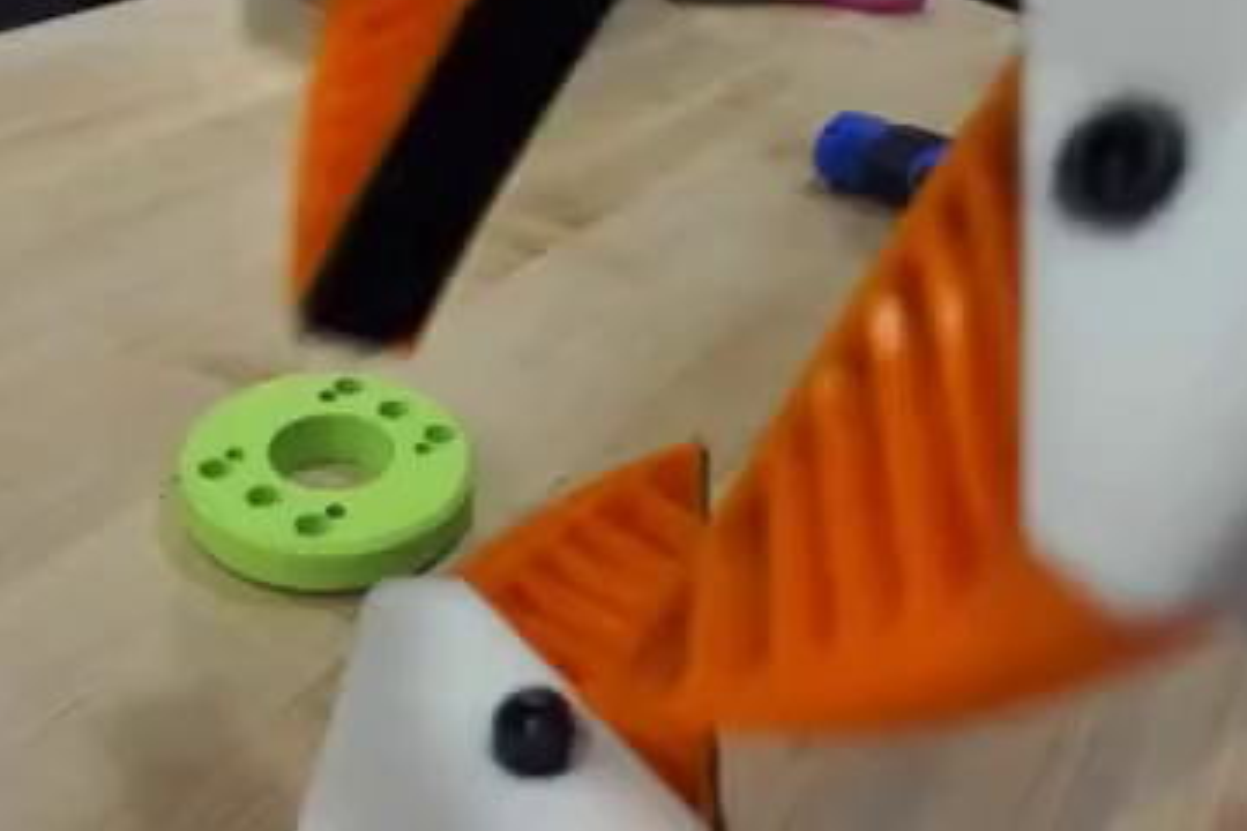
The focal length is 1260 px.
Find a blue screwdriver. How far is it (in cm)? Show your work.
Position in the image: (878, 150)
Edge pixels: (865, 199), (886, 118)
Size in the image = √((886 - 865)² + (199 - 118)²) = 84 px
Actual size ≈ 4.1 cm
Distance from the camera = focal length × actual size / size in the image = 1260 × 4.1 / 84 = 61.5 cm
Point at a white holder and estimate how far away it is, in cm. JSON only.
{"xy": [476, 815], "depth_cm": 11.3}
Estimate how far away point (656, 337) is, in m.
0.515
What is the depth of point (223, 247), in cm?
51.0
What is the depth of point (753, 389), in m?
0.498
